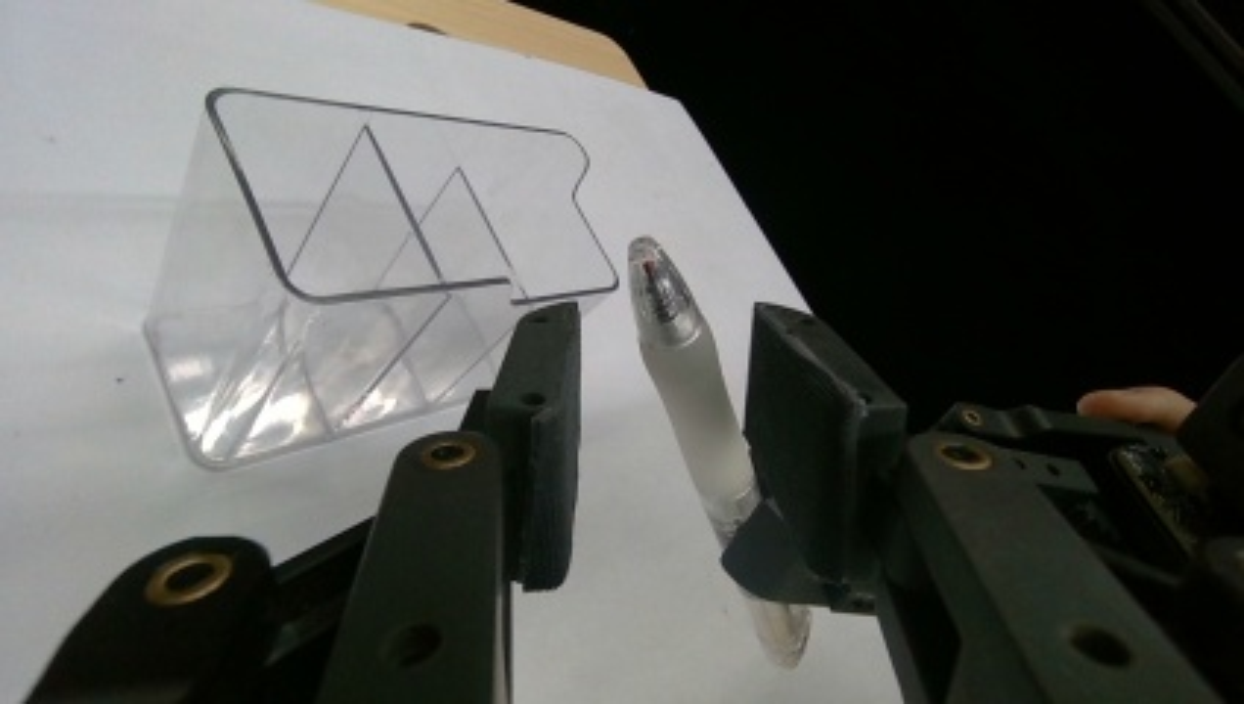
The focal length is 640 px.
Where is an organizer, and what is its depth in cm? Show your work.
Position in the image: (382, 227)
Opposite edges: (153, 298), (578, 181)
Apparent size = sqrt((578 - 153)^2 + (298 - 181)^2) = 441 px
Physical size ≈ 14.8 cm
Depth = focal length * physical size / apparent size = 640 * 14.8 / 441 = 21.5 cm
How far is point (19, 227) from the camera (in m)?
0.20
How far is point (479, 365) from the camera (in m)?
0.24
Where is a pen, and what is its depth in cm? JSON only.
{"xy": [676, 332], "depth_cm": 9.3}
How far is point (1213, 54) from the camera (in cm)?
73.4
